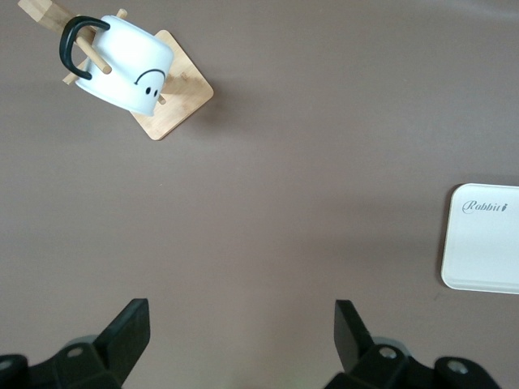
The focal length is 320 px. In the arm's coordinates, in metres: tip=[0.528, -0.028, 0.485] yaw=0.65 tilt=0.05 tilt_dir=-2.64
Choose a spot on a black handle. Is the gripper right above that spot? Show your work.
Black handle: at (76, 23)
Where the gripper would land: (268, 208)
Error right in the image: about -0.181 m
Error up in the image: about 0.228 m
Image right, in the arm's axes = (cos(yaw), sin(yaw)) = (cos(0.65), sin(0.65)) = (0.796, 0.605)
Image up, in the arm's axes = (-sin(yaw), cos(yaw)) = (-0.605, 0.796)
Move = error right * image right + error up * image up = -0.181 * (0.796, 0.605) + 0.228 * (-0.605, 0.796) = (-0.282, 0.072) m
Goal = tip + move = (0.528, -0.028) + (-0.282, 0.072) = (0.246, 0.044) m
Distance to move = sqrt((-0.282)^2 + 0.072^2) = 0.291 m
Lined up (within 0.02 m)? 0.291 >= 0.02, so no
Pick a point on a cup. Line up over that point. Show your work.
Cup: at (139, 58)
Where the gripper would land: (268, 208)
Error right in the image: about -0.132 m
Error up in the image: about 0.203 m
Image right, in the arm's axes = (cos(yaw), sin(yaw)) = (cos(0.65), sin(0.65)) = (0.796, 0.605)
Image up, in the arm's axes = (-sin(yaw), cos(yaw)) = (-0.605, 0.796)
Move = error right * image right + error up * image up = -0.132 * (0.796, 0.605) + 0.203 * (-0.605, 0.796) = (-0.228, 0.082) m
Goal = tip + move = (0.528, -0.028) + (-0.228, 0.082) = (0.300, 0.054) m
Distance to move = sqrt((-0.228)^2 + 0.082^2) = 0.242 m
Lined up before moving (within 0.02 m)? 0.242 >= 0.02, so no
